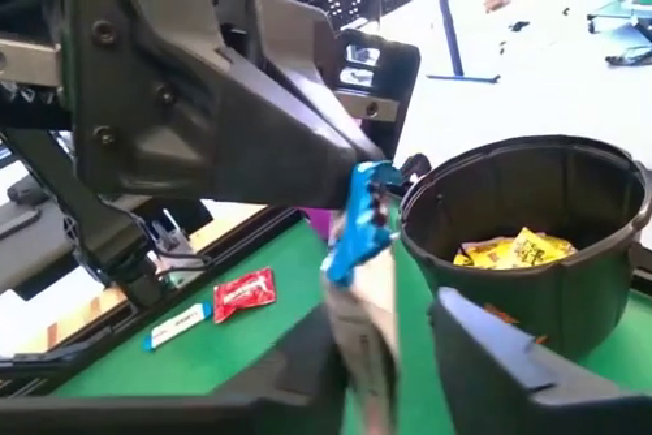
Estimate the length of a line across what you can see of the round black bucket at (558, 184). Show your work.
True size ≈ 17.8 cm
Edge pixels: (430, 171), (633, 272)
Apparent size = sqrt((633 - 430)^2 + (272 - 171)^2) = 227 px
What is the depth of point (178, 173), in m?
0.106
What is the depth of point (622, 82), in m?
2.420
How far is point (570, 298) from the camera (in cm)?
27.5
